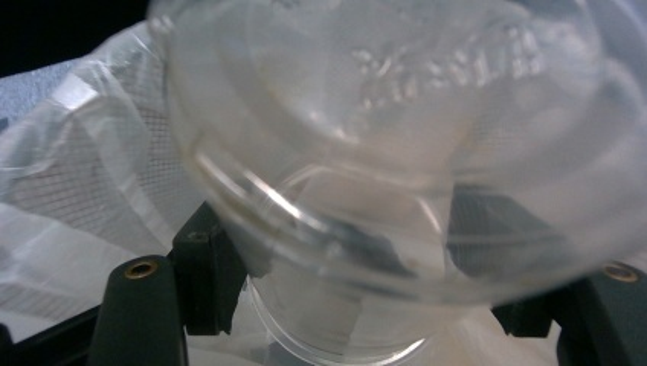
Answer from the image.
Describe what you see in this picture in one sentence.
A clear plastic container with raised lettering is close to the camera between two black gripper jaws, with translucent white plastic bag material behind it.
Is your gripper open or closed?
Open, with jaws apart
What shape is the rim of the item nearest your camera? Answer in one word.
Round
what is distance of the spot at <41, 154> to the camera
The depth is 11.5 cm.
